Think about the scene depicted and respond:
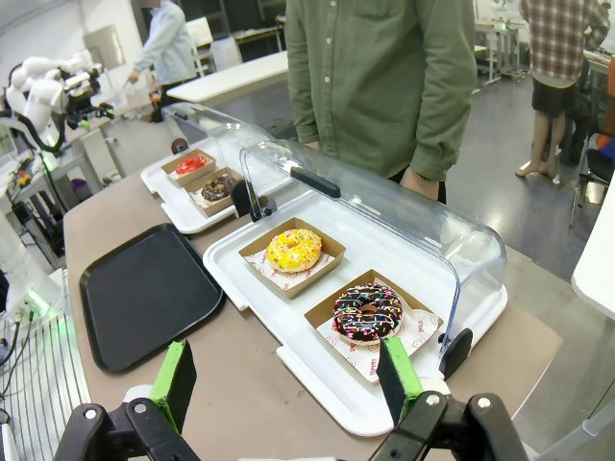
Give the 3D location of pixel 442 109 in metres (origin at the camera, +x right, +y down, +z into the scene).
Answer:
(0.235, -0.225, 0.550)

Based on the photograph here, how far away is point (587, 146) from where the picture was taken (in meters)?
1.75

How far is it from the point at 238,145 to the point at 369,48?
0.30 meters

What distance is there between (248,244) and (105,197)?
0.64 metres

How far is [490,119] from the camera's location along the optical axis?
2734 millimetres

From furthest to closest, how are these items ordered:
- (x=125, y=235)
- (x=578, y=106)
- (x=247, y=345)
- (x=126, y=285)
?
(x=578, y=106) > (x=125, y=235) > (x=126, y=285) > (x=247, y=345)

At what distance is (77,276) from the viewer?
686 mm

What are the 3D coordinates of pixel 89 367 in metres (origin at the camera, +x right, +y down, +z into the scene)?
(-0.369, 0.220, 0.480)

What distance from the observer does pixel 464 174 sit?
2142 millimetres

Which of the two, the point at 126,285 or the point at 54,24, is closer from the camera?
the point at 126,285

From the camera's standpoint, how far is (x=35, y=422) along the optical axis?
540mm

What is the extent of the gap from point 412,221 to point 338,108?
0.42 m

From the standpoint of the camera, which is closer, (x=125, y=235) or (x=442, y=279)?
(x=442, y=279)

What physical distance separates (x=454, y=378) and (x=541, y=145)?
2052 millimetres

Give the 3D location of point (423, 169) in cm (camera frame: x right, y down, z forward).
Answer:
(21.7, -12.8, 62.3)

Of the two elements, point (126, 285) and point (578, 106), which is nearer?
point (126, 285)

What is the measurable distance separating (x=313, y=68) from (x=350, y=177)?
40.0cm

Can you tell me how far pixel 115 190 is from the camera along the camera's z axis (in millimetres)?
987

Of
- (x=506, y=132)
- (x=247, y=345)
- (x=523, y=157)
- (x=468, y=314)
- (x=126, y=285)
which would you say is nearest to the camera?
(x=468, y=314)

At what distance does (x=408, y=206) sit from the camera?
377mm

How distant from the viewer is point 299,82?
78.9 centimetres

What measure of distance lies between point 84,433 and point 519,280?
5.502ft

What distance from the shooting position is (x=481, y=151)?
234.1 centimetres
